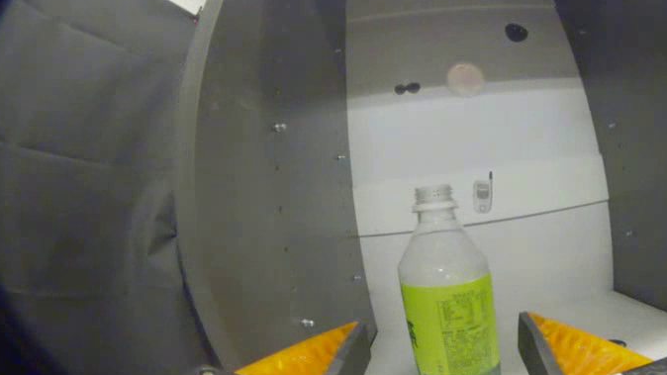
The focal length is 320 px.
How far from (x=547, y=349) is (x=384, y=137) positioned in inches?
15.49

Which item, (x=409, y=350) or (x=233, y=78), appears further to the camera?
(x=409, y=350)

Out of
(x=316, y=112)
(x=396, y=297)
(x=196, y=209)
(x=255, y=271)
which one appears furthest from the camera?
(x=396, y=297)

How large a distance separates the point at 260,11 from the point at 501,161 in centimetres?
37.1

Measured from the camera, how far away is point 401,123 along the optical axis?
44.4 centimetres

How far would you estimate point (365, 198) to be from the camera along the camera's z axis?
45.2cm

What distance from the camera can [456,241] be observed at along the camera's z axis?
192mm

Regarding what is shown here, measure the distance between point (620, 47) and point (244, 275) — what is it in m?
0.47

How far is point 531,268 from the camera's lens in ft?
1.23

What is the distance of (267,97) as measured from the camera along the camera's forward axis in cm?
23.4

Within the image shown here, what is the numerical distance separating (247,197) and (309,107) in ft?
0.52

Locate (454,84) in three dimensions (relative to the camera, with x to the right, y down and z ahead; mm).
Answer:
(176, -176, 424)

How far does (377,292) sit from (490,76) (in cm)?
40.8

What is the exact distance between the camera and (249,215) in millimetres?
200

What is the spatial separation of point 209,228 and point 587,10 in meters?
0.52

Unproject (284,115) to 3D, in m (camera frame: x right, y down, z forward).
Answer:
(-0.044, -0.067, 0.261)

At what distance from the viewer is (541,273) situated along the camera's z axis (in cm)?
36.8

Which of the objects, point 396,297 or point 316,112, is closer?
point 316,112

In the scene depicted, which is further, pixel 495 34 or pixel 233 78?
pixel 495 34

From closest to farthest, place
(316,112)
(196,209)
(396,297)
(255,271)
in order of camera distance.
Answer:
(196,209) < (255,271) < (316,112) < (396,297)

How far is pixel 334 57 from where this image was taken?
41.8cm

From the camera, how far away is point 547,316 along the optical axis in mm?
341

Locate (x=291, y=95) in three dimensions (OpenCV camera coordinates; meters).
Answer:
(-0.042, -0.092, 0.277)
